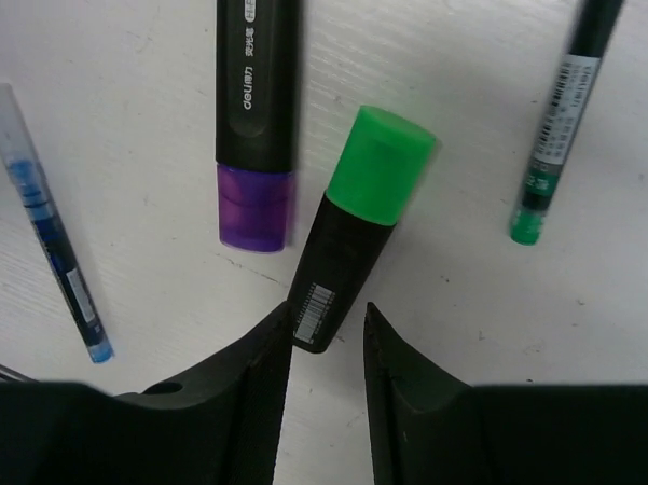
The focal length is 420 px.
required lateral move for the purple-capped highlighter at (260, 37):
Left.
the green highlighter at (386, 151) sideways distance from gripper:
Right by 0.02 meters.
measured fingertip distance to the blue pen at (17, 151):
0.15 meters.
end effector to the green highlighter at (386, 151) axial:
0.03 meters.
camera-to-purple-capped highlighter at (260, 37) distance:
0.12 meters.
